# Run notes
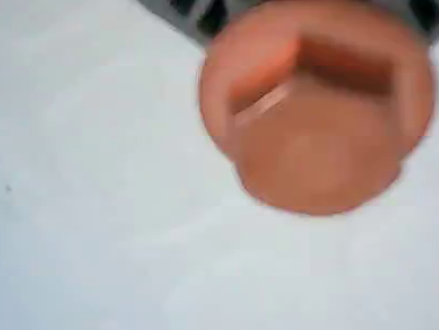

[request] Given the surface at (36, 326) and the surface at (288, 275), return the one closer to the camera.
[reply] surface at (36, 326)
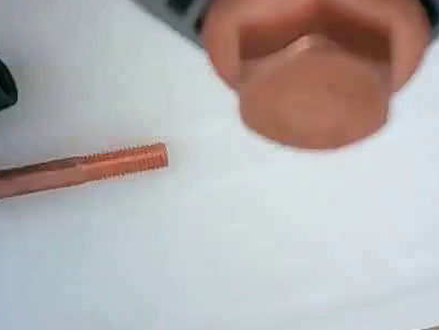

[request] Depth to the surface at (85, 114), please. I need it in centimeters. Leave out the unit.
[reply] 30.3
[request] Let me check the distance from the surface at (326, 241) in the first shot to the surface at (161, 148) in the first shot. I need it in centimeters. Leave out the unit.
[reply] 10.9
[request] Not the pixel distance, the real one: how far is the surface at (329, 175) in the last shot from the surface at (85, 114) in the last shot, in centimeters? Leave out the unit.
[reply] 15.7
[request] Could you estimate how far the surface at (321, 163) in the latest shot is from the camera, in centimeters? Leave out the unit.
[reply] 31.5
